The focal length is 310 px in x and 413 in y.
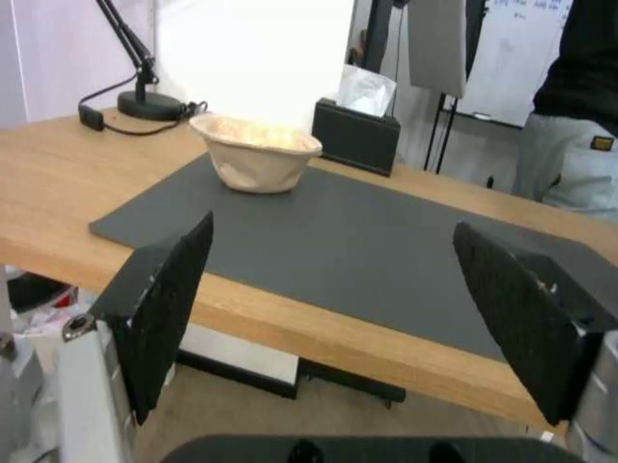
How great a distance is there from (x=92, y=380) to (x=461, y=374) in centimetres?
29.7

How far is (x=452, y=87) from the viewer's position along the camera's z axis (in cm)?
174.0

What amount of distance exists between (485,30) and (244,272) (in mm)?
2736

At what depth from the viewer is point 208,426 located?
3.671 feet

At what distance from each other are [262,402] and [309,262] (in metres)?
0.99

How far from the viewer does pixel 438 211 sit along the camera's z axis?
615mm

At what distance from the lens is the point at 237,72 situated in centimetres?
87.6

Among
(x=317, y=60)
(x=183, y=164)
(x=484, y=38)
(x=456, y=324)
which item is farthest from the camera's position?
(x=484, y=38)

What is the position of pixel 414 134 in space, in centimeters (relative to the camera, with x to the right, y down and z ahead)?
(100.7, -69.9, 290.8)

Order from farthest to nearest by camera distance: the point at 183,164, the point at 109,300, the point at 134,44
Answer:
the point at 134,44, the point at 183,164, the point at 109,300

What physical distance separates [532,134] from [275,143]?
1076mm

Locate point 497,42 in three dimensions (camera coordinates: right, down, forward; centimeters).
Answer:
(145.5, -109.2, 234.9)

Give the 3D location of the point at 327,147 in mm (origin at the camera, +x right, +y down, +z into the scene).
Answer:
(48, -153, 741)

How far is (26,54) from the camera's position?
90.5 centimetres

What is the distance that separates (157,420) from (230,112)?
83.9 cm

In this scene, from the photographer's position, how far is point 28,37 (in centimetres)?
89.1

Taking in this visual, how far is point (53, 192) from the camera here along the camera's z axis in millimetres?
392

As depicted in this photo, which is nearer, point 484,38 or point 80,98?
point 80,98

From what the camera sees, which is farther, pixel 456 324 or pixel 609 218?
pixel 609 218

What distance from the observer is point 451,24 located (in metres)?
1.62

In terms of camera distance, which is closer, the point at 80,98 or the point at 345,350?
the point at 345,350

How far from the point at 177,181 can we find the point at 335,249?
25.9 cm

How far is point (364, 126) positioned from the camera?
71.4 cm
